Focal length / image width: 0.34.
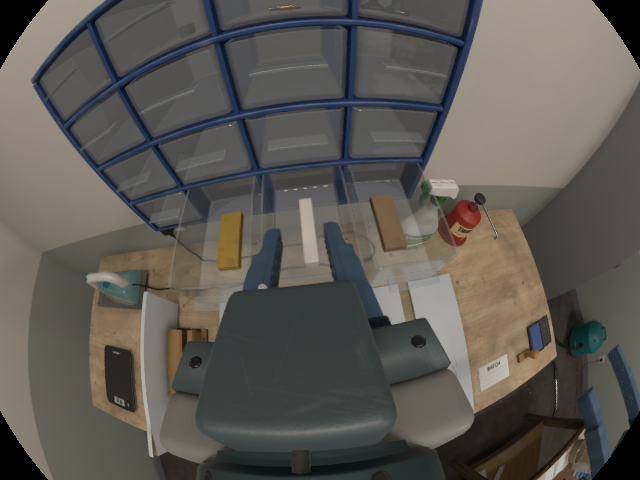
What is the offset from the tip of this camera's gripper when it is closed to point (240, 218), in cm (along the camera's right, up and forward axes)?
(-8.6, 2.3, 9.2)

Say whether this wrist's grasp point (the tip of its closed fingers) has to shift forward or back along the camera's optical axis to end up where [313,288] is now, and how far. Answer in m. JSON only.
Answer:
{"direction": "back", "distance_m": 0.120}

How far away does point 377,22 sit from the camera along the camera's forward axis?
9.4 cm

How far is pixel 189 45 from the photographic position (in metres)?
0.09

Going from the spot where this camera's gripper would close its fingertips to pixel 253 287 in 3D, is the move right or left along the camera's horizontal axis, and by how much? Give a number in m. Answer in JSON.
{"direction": "left", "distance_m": 0.019}

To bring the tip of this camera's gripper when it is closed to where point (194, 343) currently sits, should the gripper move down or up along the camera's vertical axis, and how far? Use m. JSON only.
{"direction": "down", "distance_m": 0.038}

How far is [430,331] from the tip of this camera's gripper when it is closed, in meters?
0.12

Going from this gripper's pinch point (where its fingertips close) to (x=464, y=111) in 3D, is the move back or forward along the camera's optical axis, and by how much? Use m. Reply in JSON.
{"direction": "forward", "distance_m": 0.145}

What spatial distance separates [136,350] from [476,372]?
1.03 meters

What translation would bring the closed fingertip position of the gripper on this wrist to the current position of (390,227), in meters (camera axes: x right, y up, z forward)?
(0.096, 0.011, 0.080)

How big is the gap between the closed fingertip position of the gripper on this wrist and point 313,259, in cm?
6.5

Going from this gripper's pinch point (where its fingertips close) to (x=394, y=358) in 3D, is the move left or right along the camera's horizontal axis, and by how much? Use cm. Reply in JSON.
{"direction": "right", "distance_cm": 3.4}

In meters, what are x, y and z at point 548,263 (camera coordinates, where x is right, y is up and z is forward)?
(1.200, -0.123, 0.690)

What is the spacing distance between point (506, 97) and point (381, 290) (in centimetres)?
55.6

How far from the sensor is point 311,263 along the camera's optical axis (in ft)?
0.75

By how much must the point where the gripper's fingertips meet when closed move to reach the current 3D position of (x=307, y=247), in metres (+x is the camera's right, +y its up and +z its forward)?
(0.000, -0.012, 0.067)

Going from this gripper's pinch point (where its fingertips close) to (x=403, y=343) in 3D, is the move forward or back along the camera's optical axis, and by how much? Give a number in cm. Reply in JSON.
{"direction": "back", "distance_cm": 11.3}

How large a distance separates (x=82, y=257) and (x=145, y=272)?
1.818 ft

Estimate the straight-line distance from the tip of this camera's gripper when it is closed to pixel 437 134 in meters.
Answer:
0.18

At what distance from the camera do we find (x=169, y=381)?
0.38 metres
